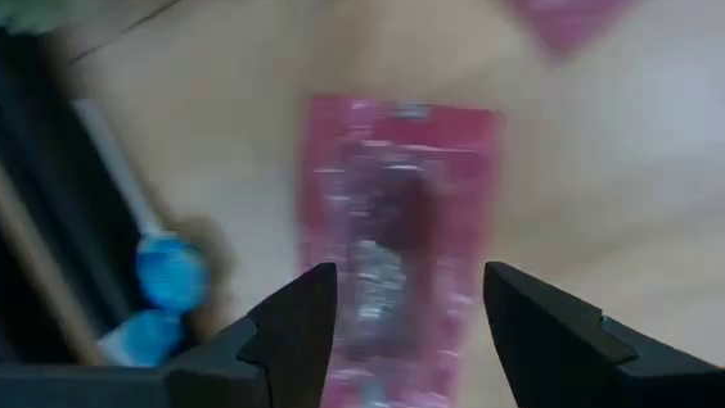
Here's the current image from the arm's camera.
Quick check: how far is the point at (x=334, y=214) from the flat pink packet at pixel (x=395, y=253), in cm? 2.3 cm.
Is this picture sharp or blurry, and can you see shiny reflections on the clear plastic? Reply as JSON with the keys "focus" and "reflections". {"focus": "blurry", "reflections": true}
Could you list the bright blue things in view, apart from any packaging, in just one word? Lollipop
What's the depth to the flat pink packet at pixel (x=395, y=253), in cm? 13.4 cm.
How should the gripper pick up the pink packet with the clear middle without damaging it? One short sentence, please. Pinch it gently by its edges so the thin wrapper doesn't tear.
